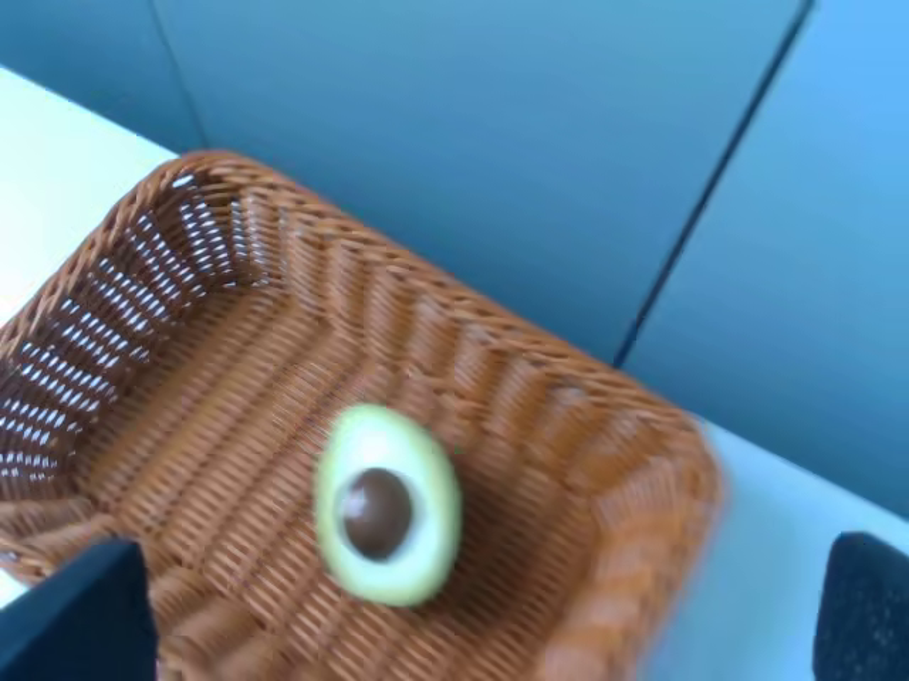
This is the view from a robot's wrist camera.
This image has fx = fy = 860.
the avocado distance to camera:
14 in.
the basket depth:
16 in.
Distance (the avocado at column 387, row 502, the basket at column 597, row 426):
4 in.
